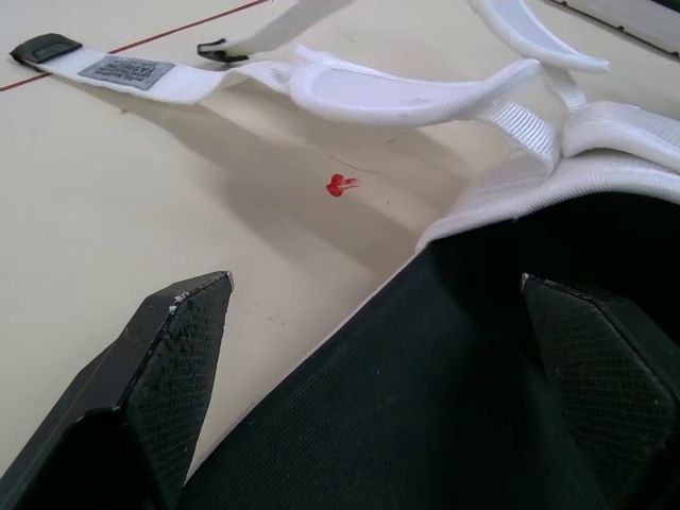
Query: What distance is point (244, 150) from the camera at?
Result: 6.4 inches
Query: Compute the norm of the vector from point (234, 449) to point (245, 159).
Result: 4.3 inches
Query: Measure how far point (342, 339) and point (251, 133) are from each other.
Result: 4.2 inches
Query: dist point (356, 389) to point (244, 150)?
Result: 4.3 inches
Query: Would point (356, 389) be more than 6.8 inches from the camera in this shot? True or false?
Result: False
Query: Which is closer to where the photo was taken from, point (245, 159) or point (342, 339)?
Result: Point (342, 339)
